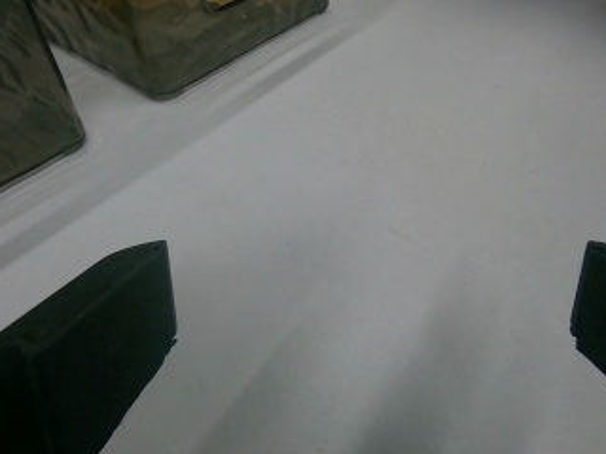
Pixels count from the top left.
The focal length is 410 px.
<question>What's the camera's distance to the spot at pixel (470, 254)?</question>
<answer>Close to 0.158 meters.</answer>
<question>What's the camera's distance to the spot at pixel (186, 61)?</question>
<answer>Close to 0.203 meters.</answer>
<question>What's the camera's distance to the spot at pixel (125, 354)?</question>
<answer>Close to 0.073 meters.</answer>
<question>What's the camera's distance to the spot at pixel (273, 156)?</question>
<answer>Close to 0.187 meters.</answer>
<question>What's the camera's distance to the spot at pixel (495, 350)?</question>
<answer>Close to 0.134 meters.</answer>
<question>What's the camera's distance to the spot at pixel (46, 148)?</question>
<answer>Close to 0.172 meters.</answer>
